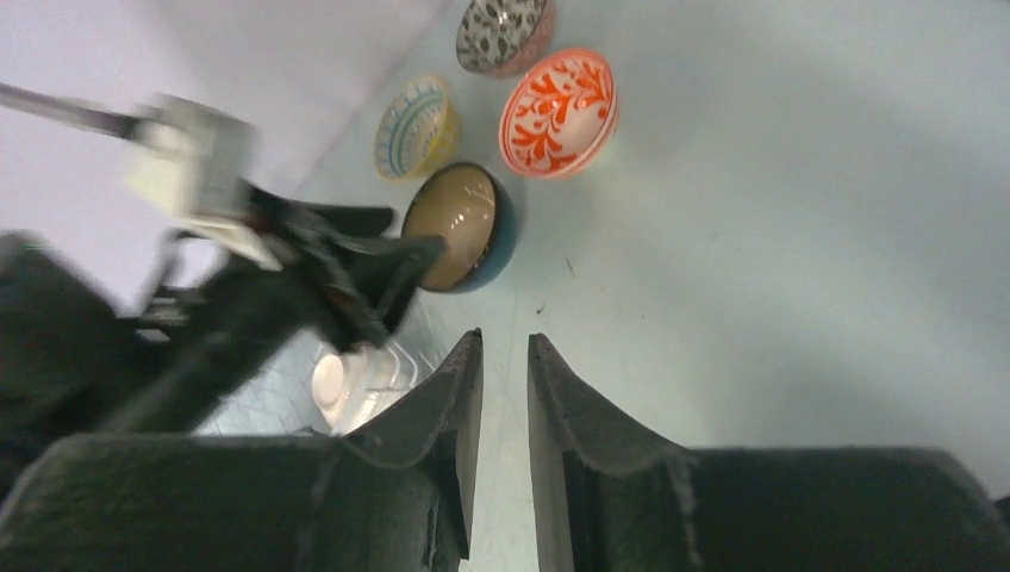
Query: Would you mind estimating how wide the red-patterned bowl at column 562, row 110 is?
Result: 4.4 in.
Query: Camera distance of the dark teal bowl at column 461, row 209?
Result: 19.3 in.
